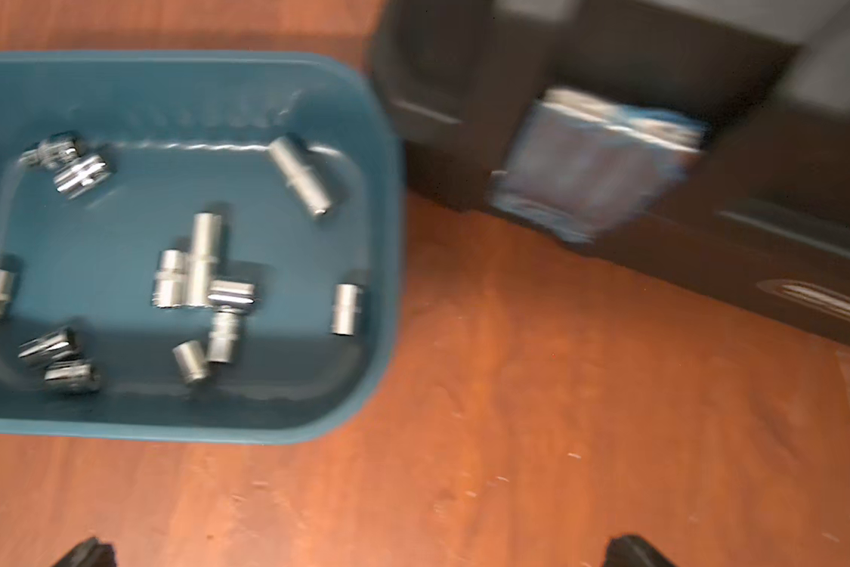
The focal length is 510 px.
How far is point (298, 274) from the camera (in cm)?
28.4
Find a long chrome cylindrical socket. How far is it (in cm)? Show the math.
Pixel: (303, 180)
Opposite edges: (276, 139), (324, 213)
Size in the image = sqrt((324 - 276)^2 + (213 - 139)^2) = 88 px
Physical size: about 4.9 cm
Distance from the camera = focal length * physical size / size in the image = 510 * 4.9 / 88 = 28.4 cm
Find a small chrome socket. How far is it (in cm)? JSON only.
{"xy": [171, 261], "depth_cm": 27.4}
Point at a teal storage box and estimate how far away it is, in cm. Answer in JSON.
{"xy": [182, 116], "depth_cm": 28.4}
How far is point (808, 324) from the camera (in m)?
0.253
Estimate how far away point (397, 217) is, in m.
0.223
